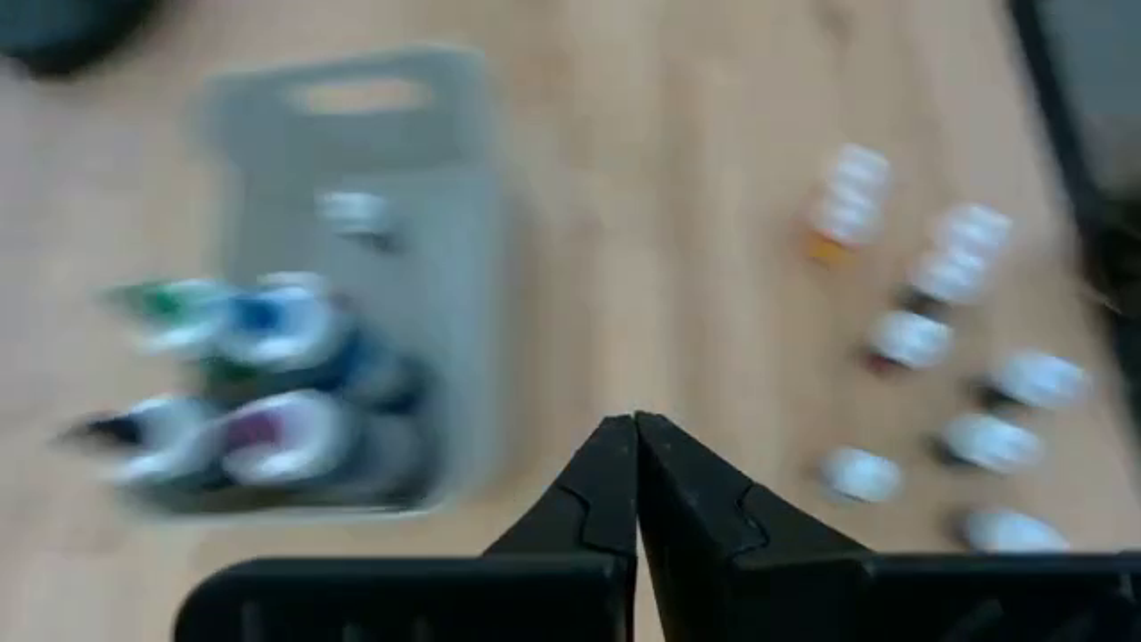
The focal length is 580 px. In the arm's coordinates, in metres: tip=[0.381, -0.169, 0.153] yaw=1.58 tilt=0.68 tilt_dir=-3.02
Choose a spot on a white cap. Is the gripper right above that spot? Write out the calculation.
White cap: pixel (861, 475)
Spot straight below the gripper: (631, 483)
Error right in the picture ≈ 0.098 m
Error up in the picture ≈ 0.001 m
Picture right, in the arm's axes = (cos(yaw), sin(yaw)) = (cos(1.58), sin(1.58)) = (-0.009, 1.000)
Picture up, in the arm's axes = (-sin(yaw), cos(yaw)) = (-1.000, -0.009)
Move = error right * picture right + error up * picture up = 0.098 * (-0.009, 1.000) + 0.001 * (-1.000, -0.009) = (-0.002, 0.098) m
New position = tip + move = (0.381, -0.169) + (-0.002, 0.098) = (0.379, -0.071) m
Distance to move = sqrt((-0.002)^2 + 0.098^2) = 0.098 m
Lined up (within 0.02 m)? 0.098 >= 0.02, so no
